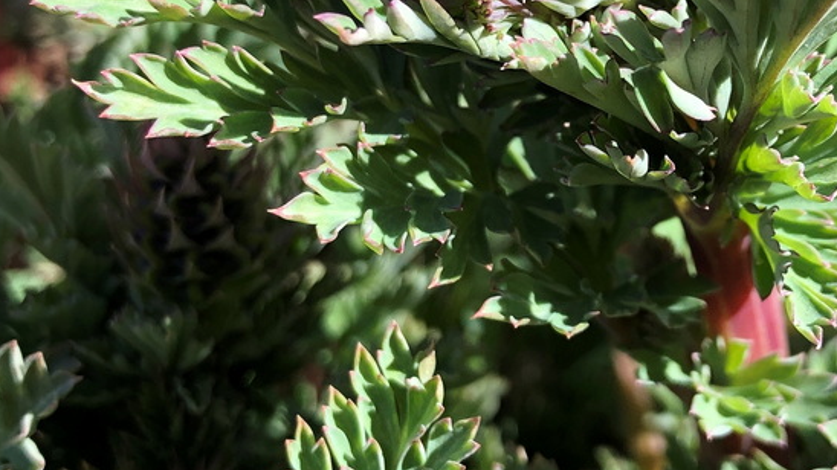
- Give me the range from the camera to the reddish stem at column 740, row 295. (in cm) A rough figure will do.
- 20 centimetres
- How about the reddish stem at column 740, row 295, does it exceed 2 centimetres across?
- no
